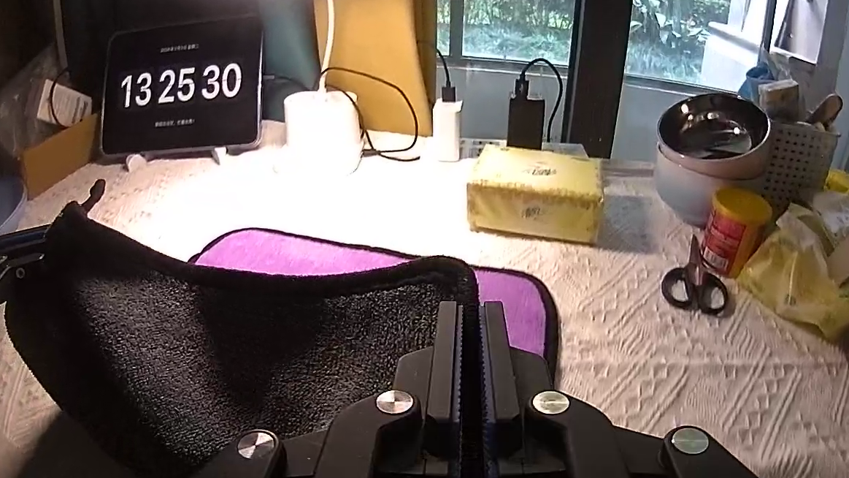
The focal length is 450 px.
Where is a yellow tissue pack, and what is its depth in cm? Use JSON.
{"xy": [540, 194], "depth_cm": 38.4}
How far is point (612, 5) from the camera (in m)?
0.55
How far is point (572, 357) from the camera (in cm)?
28.0
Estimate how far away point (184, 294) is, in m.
0.17
